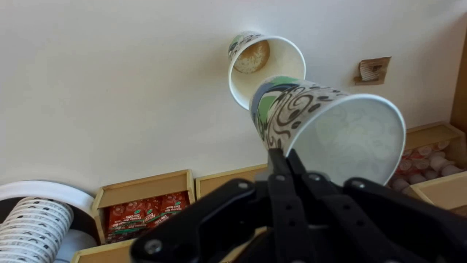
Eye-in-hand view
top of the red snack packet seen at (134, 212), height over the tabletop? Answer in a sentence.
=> Its top is 3.0 in up.
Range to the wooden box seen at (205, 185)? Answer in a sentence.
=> It's about 19.7 in away.
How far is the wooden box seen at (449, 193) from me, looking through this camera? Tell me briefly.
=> 15.9 in or so.
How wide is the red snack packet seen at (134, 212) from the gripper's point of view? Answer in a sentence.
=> I'd say 1.4 in.
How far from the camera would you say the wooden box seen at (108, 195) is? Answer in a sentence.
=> That's 18.5 in.
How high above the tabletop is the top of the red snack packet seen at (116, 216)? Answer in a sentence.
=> Its top is 2.9 in up.
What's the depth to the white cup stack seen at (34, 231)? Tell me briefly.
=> About 15.7 in.
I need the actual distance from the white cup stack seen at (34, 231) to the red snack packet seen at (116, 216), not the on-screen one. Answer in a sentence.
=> The distance is about 4.4 in.
